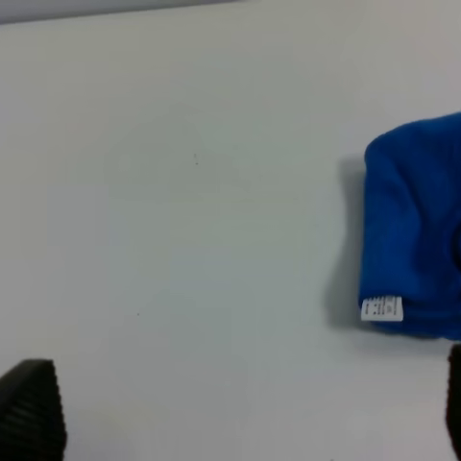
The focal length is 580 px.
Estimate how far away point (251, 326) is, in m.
0.381
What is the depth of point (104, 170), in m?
0.472
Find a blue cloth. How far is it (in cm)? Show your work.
Pixel: (439, 250)
Edge pixels: (409, 123), (451, 338)
Apparent size = sqrt((451 - 409)**2 + (338 - 123)**2) = 219 px
Real size ~ 14.1 cm
Distance = focal length * real size / apparent size = 580 * 14.1 / 219 = 37.3 cm
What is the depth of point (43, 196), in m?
0.465
